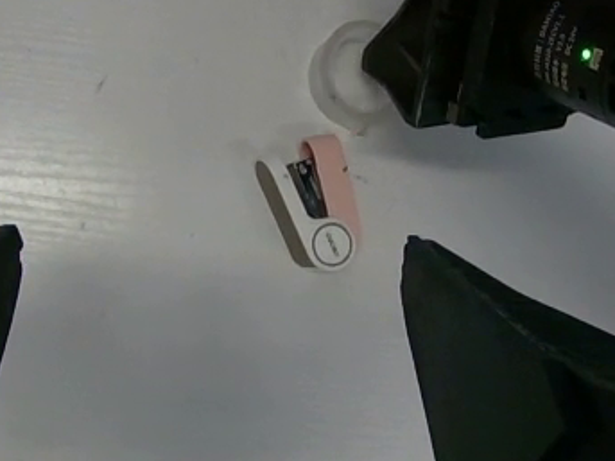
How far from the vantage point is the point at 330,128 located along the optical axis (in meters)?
0.37

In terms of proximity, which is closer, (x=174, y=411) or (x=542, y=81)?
(x=542, y=81)

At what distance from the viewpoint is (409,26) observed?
324 mm

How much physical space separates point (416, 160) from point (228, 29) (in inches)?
4.86

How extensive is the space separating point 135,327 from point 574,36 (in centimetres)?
22.7

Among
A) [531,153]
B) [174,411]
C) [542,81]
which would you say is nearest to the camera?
[542,81]

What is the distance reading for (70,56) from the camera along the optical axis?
12.98 inches

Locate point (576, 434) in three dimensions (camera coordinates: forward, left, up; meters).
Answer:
(0.077, -0.027, -0.021)

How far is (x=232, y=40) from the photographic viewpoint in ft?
1.17

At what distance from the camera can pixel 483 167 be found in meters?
0.40

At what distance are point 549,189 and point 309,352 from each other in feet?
0.55

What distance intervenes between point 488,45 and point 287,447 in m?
0.21

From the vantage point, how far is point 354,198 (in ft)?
1.16

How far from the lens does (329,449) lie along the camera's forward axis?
369 mm

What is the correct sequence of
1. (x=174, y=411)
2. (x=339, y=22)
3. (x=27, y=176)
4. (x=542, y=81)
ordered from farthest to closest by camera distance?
(x=339, y=22) → (x=174, y=411) → (x=27, y=176) → (x=542, y=81)

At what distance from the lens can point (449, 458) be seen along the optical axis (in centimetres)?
12.1

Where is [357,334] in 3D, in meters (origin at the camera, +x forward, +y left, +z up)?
(0.375, -0.025, -0.053)

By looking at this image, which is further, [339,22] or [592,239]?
[592,239]

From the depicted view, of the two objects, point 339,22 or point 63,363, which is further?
point 339,22

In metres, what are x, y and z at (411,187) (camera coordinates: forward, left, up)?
(0.387, -0.055, 0.024)

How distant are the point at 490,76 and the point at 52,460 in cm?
25.7

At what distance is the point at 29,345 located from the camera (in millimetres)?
322

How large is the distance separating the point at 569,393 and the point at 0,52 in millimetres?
314
